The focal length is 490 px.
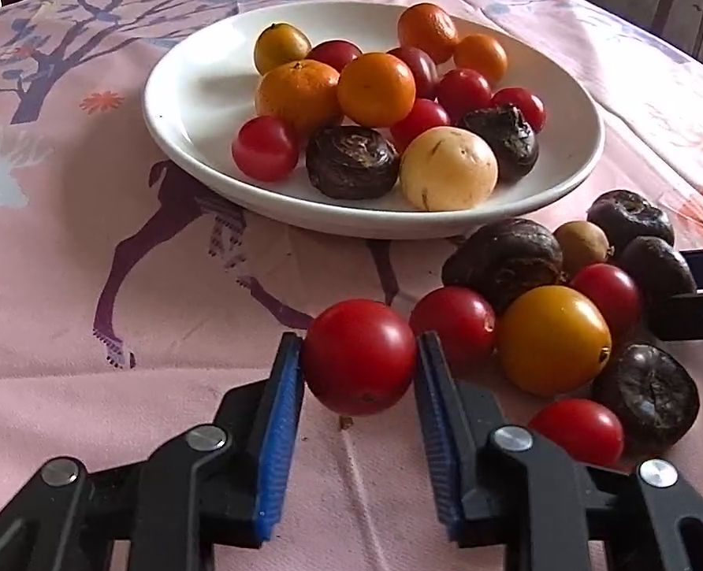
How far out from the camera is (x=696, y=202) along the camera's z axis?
23.6 centimetres

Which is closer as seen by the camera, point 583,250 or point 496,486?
point 496,486

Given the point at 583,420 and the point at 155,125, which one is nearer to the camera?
the point at 583,420

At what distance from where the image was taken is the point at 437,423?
0.092 m

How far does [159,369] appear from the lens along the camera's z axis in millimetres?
161

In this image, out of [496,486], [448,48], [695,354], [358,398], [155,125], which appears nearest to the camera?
[496,486]

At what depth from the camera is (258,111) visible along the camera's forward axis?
0.221 metres

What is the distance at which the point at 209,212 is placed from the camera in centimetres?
21.3

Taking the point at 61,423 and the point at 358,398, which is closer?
the point at 358,398

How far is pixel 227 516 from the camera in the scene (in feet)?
0.222

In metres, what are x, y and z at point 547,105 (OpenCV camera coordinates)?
(0.122, -0.109, 0.269)

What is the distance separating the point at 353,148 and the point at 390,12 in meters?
0.199

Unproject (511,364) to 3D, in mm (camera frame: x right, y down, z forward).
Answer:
(51, 26, 149)

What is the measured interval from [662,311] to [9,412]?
0.241 meters

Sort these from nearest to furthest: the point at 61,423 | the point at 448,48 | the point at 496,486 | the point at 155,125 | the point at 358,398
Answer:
the point at 496,486 → the point at 358,398 → the point at 61,423 → the point at 155,125 → the point at 448,48

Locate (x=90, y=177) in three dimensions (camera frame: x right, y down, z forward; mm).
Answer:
(-141, -54, 229)

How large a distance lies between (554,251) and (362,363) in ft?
0.296

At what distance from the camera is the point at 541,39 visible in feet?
1.321

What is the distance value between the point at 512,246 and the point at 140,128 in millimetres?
222

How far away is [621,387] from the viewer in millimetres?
136

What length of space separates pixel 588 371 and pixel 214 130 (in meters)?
0.214

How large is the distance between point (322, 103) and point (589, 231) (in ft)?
0.437

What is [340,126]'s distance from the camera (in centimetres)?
21.4
